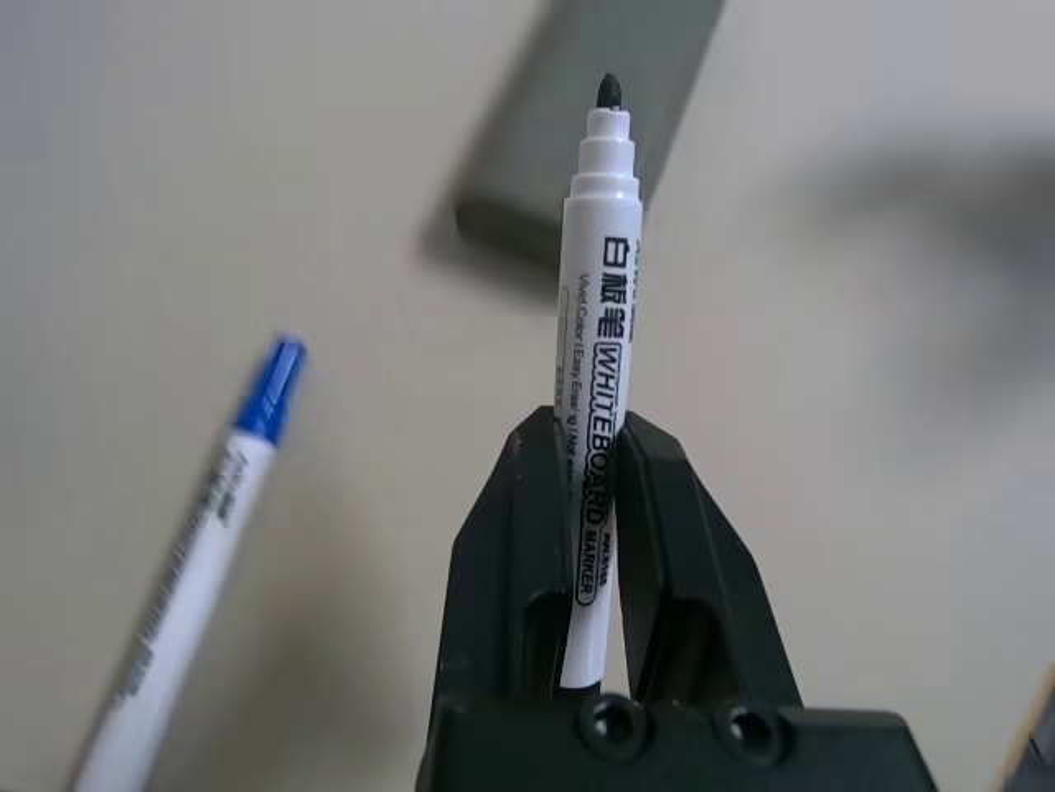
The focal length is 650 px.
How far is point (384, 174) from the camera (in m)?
0.24
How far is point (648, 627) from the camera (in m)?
0.09
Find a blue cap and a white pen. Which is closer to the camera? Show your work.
Blue cap: at (261, 416), depth ≈ 19.3 cm
White pen: at (602, 207), depth ≈ 10.6 cm
Depths: 10.6 < 19.3
Closer: white pen
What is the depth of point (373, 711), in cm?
18.1
